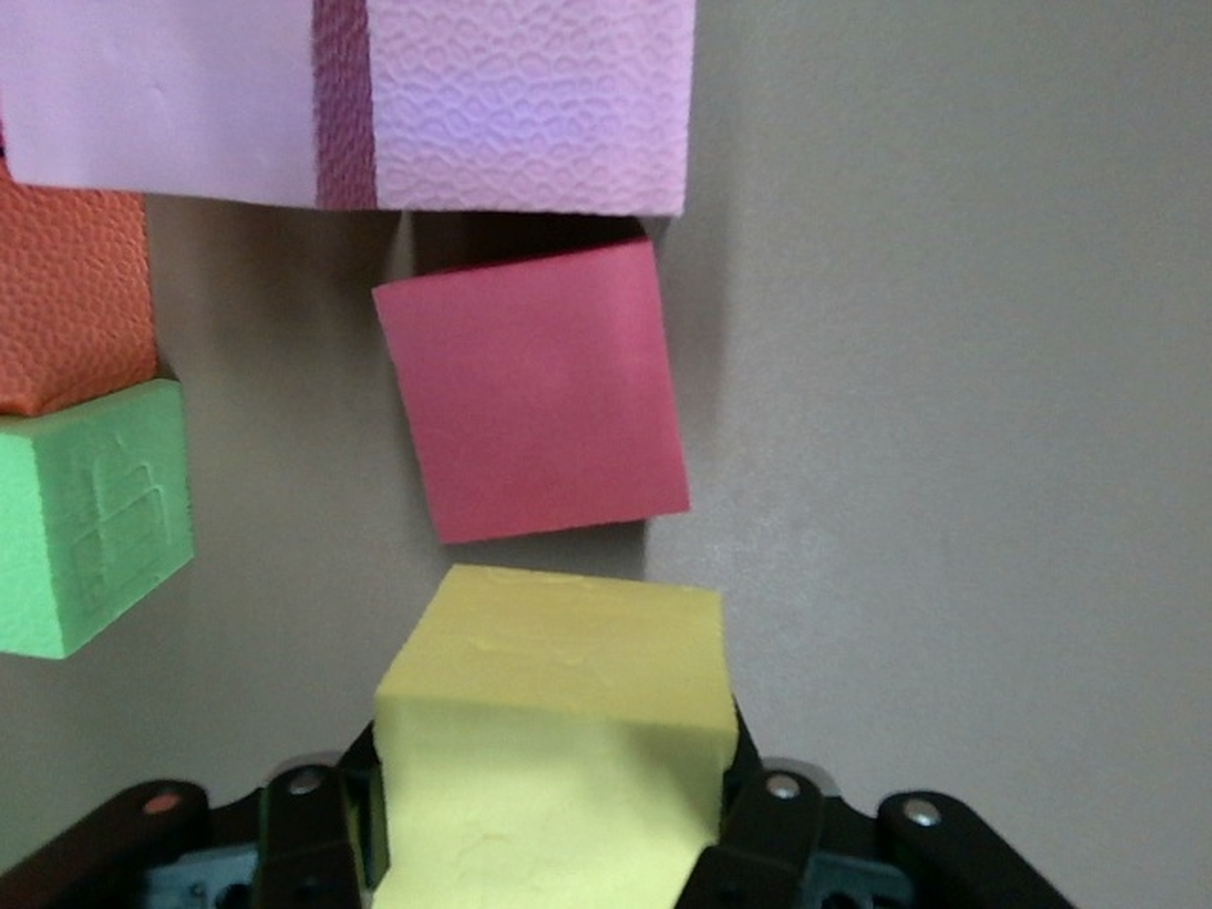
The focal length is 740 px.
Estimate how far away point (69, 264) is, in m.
0.182
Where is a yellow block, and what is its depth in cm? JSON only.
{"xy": [559, 730], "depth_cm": 12.0}
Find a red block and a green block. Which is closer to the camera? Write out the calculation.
Red block: pixel (534, 387), depth ≈ 16.2 cm
Green block: pixel (86, 512), depth ≈ 18.8 cm
Depths: 16.2 < 18.8
Answer: red block
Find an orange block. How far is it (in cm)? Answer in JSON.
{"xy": [72, 294], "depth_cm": 18.4}
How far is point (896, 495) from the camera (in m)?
0.226
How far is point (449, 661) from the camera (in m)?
0.131
